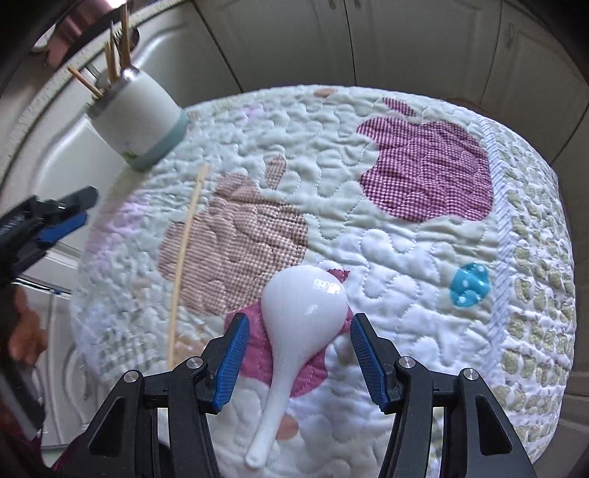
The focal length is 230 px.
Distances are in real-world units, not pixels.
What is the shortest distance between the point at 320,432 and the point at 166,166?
297 millimetres

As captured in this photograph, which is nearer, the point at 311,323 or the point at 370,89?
the point at 311,323

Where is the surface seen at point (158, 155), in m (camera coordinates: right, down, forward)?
(-0.173, -0.133, 0.224)

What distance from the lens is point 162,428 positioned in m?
0.130

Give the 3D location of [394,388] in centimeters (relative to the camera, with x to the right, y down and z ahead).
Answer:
(3.5, 4.5, 6.6)

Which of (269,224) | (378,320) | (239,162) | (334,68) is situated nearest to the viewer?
(378,320)

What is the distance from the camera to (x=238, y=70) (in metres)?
0.622

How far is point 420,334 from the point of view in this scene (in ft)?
0.385

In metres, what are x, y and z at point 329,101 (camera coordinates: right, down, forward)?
(0.033, -0.161, 0.186)

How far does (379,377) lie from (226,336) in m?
0.067

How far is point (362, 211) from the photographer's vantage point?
0.493 ft

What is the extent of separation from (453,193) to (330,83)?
767 mm

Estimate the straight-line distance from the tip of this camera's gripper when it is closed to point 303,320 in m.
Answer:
0.004

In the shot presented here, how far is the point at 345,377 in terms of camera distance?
0.399ft

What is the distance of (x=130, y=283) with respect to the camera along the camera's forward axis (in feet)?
0.597

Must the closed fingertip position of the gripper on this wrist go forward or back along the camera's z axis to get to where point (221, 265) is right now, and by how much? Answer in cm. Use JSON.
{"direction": "forward", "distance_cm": 3.3}

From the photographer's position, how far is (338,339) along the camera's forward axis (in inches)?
5.07

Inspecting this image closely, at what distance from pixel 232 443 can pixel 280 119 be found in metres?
0.285

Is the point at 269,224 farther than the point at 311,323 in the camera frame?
Yes

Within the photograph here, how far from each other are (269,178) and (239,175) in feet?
0.095

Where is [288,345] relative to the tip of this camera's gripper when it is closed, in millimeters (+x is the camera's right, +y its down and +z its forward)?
(-6, 13, -3)

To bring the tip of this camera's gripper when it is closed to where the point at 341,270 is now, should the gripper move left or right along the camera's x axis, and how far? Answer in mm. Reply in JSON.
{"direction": "right", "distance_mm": 27}

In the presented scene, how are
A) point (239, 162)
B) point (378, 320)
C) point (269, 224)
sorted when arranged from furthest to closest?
point (239, 162) → point (269, 224) → point (378, 320)

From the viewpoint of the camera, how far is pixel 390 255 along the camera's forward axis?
0.136 m

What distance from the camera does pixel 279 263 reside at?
0.500 ft

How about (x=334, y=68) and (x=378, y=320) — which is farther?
(x=334, y=68)

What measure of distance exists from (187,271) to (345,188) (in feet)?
0.455
